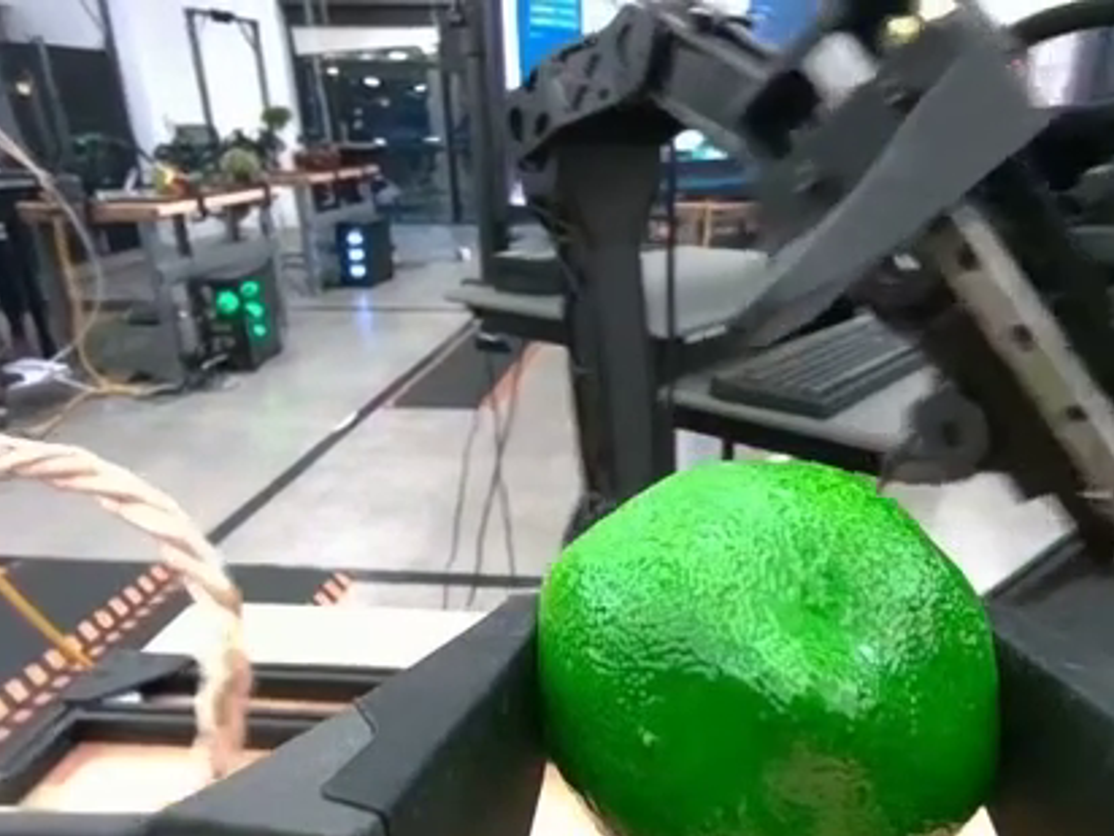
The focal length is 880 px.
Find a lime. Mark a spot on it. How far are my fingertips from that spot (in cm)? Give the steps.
Where the fingertips would meet: at (748, 648), depth: about 11.0 cm
Lime: at (769, 688), depth: about 7.6 cm
Forward = object depth - fingertip depth = 7.6 - 11.0 = -3.4 cm
Right of the fingertips: about -0.1 cm
Down from the fingertips: about -0.2 cm
Distance = sqrt(forward^2 + right^2 + down^2) = sqrt((-3.4)^2 + (-0.1)^2 + (-0.2)^2) = 3.4 cm
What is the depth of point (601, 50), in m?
0.405
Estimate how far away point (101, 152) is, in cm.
406.3
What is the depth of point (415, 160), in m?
5.520
